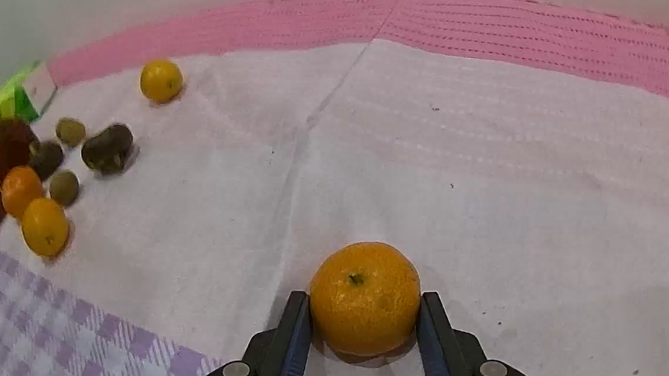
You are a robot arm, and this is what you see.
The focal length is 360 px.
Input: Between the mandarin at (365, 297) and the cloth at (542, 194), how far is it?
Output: 4.2 in.
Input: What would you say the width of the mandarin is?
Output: 1.4 in.
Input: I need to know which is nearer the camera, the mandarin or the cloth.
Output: The mandarin.
